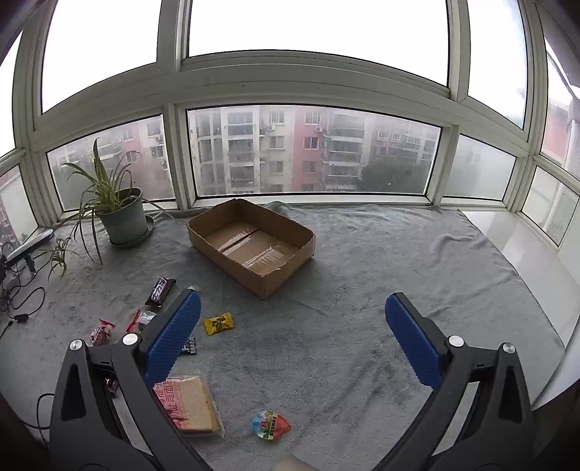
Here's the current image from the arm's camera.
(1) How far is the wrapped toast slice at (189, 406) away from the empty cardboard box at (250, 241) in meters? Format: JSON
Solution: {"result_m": 0.388}
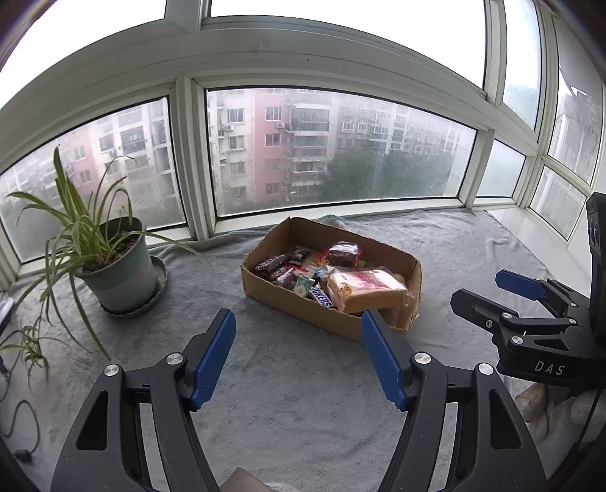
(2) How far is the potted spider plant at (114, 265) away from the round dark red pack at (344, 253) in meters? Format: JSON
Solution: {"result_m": 0.359}
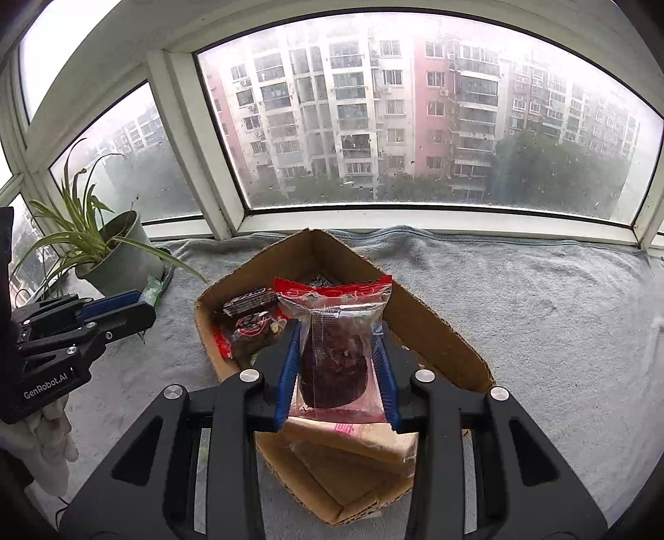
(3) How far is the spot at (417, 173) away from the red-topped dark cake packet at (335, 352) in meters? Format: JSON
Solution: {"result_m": 0.306}
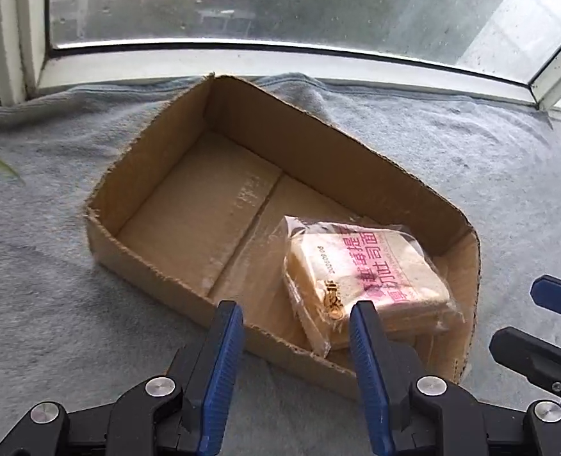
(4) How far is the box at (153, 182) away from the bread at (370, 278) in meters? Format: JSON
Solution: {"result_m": 0.171}
